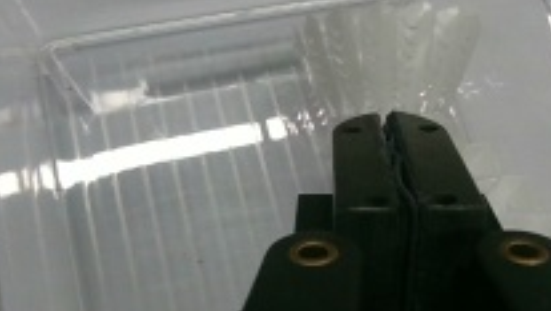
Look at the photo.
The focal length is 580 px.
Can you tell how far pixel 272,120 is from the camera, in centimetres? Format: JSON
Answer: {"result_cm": 22.3}
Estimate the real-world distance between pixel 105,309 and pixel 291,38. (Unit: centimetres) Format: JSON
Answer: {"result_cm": 12.3}
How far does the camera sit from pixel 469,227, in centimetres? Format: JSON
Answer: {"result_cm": 8.4}
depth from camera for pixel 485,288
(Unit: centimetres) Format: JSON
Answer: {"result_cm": 7.2}
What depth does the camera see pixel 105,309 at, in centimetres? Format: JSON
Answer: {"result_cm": 19.5}
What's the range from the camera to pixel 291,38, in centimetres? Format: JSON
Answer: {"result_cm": 23.6}
